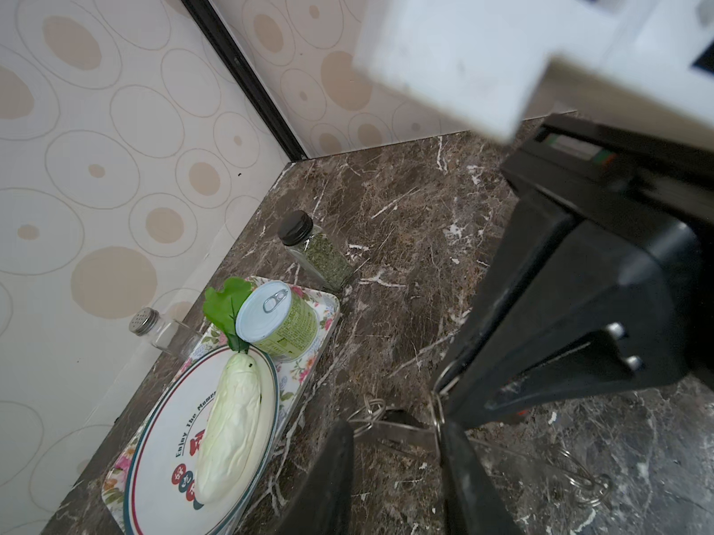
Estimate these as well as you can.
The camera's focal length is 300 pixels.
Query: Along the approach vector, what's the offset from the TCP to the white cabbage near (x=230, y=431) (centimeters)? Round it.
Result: 13 centimeters
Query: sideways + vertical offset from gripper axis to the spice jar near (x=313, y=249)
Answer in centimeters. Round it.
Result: 10 centimeters to the left; 6 centimeters down
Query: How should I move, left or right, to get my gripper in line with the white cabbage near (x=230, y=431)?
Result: left
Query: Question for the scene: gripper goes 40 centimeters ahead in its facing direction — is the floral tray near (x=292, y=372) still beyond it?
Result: no
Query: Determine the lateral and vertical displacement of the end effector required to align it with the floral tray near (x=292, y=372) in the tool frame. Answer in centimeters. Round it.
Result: 12 centimeters to the left; 18 centimeters down
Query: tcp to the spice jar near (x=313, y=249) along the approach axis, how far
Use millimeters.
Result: 269 millimeters
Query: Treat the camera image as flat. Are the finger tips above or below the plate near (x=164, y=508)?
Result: above
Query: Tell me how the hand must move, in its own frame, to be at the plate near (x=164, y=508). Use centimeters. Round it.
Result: 24 centimeters to the left; 26 centimeters down; 11 centimeters forward
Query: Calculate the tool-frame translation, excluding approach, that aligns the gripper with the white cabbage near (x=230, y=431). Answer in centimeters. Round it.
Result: 16 centimeters to the left; 18 centimeters down
